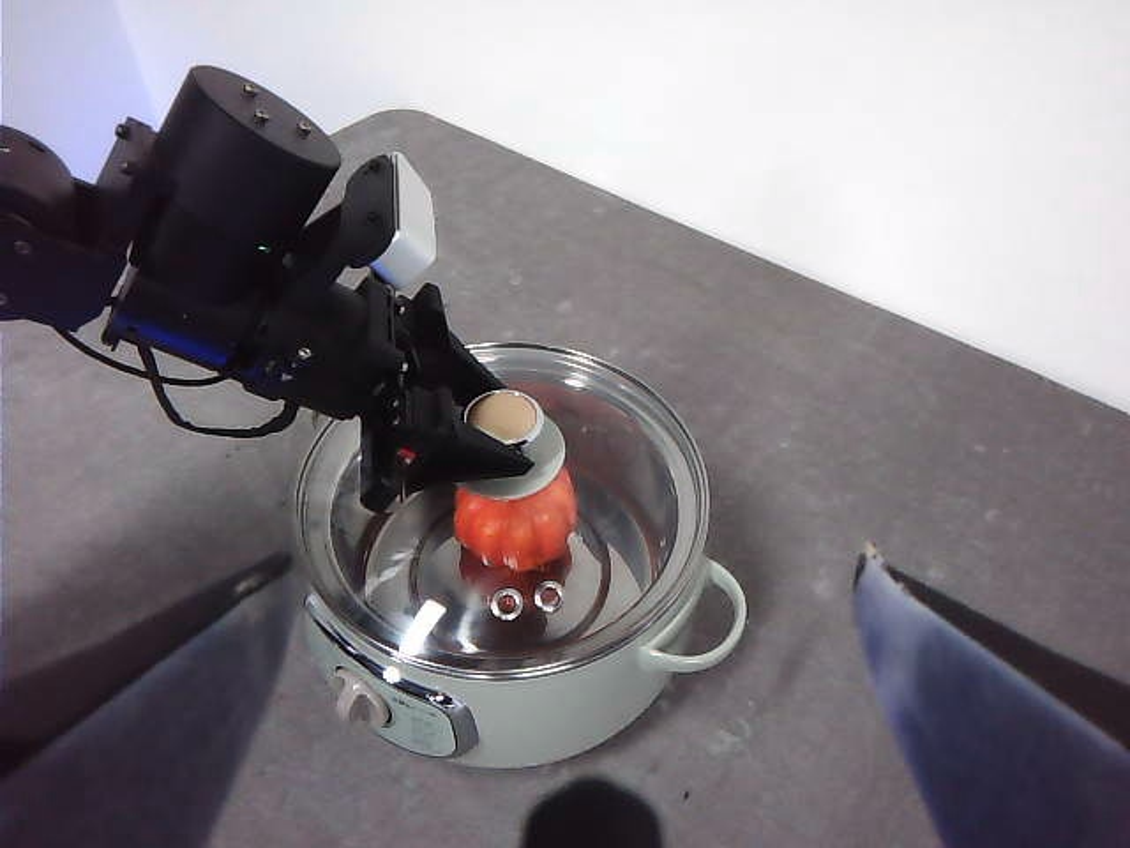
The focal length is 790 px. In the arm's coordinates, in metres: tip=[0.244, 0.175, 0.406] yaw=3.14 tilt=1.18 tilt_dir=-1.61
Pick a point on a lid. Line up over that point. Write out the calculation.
Lid: at (394, 575)
Going straight down, the gripper lands: below the image
Offset right in the image ≈ -0.093 m
Offset up in the image ≈ 0.240 m
Image right, in the arm's axes = (cos(yaw), sin(yaw)) = (cos(3.14), sin(3.14)) = (-1.000, 0.002)
Image up, in the arm's axes = (-sin(yaw), cos(yaw)) = (-0.002, -1.000)
Move = offset right × image right + offset up × image up = -0.093 × (-1.000, 0.002) + 0.240 × (-0.002, -1.000) = (0.093, -0.240) m
Target = tip + move = (0.244, 0.175) + (0.093, -0.240) = (0.337, -0.065) m
Length of the move = √(0.093² + (-0.240)²) = 0.257 m
Lined up to begin with (within 0.02 m)? 0.257 ≥ 0.02, so no
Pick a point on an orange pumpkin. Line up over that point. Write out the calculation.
Orange pumpkin: at (519, 534)
Going straight down, the gripper lands: below the image
Offset right in the image ≈ -0.009 m
Offset up in the image ≈ 0.229 m
Image right, in the arm's axes = (cos(yaw), sin(yaw)) = (cos(3.14), sin(3.14)) = (-1.000, 0.002)
Image up, in the arm's axes = (-sin(yaw), cos(yaw)) = (-0.002, -1.000)
Move = offset right × image right + offset up × image up = -0.009 × (-1.000, 0.002) + 0.229 × (-0.002, -1.000) = (0.009, -0.229) m
Target = tip + move = (0.244, 0.175) + (0.009, -0.229) = (0.253, -0.054) m
Length of the move = √(0.009² + (-0.229)²) = 0.229 m
Lined up to begin with (within 0.02 m)? 0.229 ≥ 0.02, so no
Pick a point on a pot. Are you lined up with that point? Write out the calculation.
Pot: at (472, 681)
Going straight down, the gripper lands: below the image
Offset right in the image ≈ -0.028 m
Offset up in the image ≈ 0.115 m
Image right, in the arm's axes = (cos(yaw), sin(yaw)) = (cos(3.14), sin(3.14)) = (-1.000, 0.002)
Image up, in the arm's axes = (-sin(yaw), cos(yaw)) = (-0.002, -1.000)
Move = offset right × image right + offset up × image up = -0.028 × (-1.000, 0.002) + 0.115 × (-0.002, -1.000) = (0.028, -0.115) m
Target = tip + move = (0.244, 0.175) + (0.028, -0.115) = (0.272, 0.060) m
Length of the move = √(0.028² + (-0.115)²) = 0.118 m
Lined up (within 0.02 m)? 0.118 ≥ 0.02, so no
